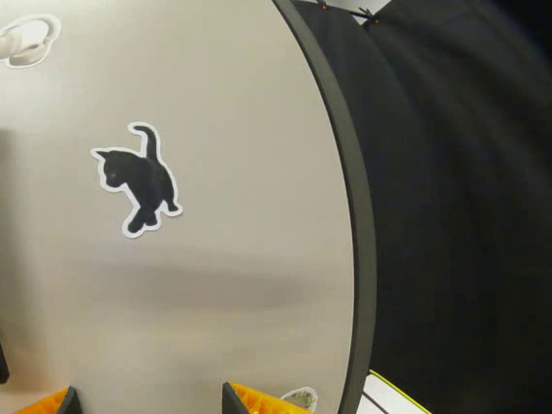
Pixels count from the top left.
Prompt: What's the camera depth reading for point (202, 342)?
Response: 130 mm.

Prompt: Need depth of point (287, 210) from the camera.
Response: 157 mm.

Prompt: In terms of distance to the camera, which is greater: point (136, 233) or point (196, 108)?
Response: Point (196, 108).

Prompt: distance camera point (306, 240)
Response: 161 mm.

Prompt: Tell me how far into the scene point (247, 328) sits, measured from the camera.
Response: 141 mm.

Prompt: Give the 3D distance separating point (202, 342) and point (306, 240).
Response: 77 mm.

